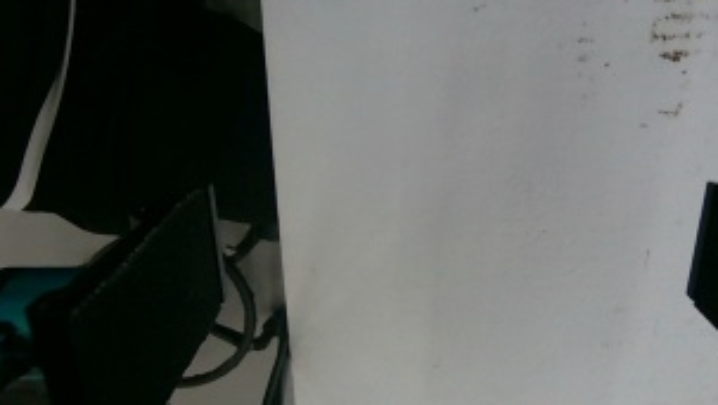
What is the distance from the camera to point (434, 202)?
319mm

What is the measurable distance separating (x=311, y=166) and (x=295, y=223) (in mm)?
39

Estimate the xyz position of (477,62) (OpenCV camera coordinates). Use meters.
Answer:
(0.069, -0.081, 0.290)

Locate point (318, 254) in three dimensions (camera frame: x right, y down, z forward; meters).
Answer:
(-0.025, 0.033, 0.336)

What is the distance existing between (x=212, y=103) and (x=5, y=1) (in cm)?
15.1

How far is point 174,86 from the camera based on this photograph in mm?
429

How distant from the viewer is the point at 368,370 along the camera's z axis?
0.364 meters

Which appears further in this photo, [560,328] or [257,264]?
[257,264]

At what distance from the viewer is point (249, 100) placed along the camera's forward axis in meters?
0.452

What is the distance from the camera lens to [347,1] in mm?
285

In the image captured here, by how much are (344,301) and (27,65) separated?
27.1 cm

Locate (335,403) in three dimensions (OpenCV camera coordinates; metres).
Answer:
(-0.016, 0.142, 0.376)

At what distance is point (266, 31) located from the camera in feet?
0.962

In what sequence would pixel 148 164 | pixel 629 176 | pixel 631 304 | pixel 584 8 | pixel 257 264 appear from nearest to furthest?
1. pixel 584 8
2. pixel 629 176
3. pixel 631 304
4. pixel 148 164
5. pixel 257 264

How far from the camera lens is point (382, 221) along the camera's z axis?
0.326 metres

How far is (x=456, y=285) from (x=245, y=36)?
0.974ft

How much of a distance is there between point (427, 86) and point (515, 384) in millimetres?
218

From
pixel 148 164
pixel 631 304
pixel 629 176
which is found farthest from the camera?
pixel 148 164

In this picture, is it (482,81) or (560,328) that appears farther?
(560,328)

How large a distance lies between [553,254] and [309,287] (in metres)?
0.160

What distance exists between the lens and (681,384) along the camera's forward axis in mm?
353

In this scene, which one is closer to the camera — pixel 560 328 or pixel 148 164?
pixel 560 328

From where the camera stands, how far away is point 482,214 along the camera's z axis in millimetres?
320
